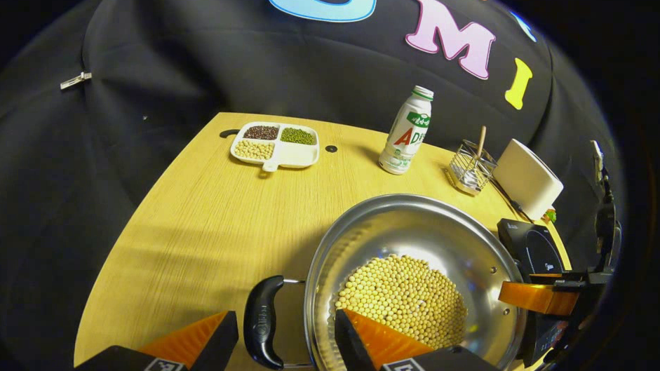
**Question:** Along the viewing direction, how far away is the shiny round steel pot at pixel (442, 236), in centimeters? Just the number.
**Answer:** 27.3

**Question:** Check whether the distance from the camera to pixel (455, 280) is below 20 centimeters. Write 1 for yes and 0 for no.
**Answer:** 0

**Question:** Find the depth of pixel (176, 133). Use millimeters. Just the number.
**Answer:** 554

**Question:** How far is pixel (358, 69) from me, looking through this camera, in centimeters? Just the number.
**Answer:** 57.6

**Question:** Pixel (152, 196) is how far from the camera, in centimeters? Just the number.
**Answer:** 25.5

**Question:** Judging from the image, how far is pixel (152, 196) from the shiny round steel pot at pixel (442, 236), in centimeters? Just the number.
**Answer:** 42.0

